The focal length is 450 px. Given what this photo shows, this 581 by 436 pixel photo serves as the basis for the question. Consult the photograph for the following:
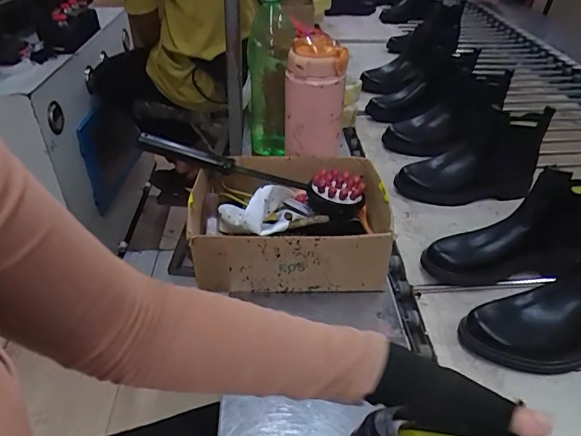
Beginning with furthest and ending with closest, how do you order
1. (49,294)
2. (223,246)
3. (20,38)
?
(20,38)
(223,246)
(49,294)

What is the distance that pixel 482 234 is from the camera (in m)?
0.692

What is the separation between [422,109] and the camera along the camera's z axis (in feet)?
3.266

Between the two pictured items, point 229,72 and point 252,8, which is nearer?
point 229,72

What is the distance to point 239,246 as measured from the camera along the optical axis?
0.572 metres

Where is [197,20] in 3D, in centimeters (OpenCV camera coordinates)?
(-22.2, -47.3, 107.9)

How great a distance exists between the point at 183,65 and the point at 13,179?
98.1cm

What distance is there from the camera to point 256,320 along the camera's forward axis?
0.370m

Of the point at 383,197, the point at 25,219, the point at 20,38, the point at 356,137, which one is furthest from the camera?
the point at 20,38

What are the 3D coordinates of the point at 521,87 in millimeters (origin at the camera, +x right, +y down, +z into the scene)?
(706, -400, 1379)

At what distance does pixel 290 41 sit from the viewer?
2.437ft

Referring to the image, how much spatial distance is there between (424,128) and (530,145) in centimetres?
23.0

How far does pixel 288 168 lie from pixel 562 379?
46.2cm

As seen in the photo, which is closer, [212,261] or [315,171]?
[212,261]

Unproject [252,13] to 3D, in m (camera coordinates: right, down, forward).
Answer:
(-0.091, -0.499, 1.097)

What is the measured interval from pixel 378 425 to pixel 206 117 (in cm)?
111.8

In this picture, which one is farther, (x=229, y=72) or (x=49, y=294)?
(x=229, y=72)

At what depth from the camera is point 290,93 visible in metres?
0.716

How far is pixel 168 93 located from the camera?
120.6cm

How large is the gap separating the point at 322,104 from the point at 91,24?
44.11 inches

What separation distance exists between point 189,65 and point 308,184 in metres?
0.630

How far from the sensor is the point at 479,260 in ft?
2.180

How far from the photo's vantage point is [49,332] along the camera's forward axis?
28.0cm
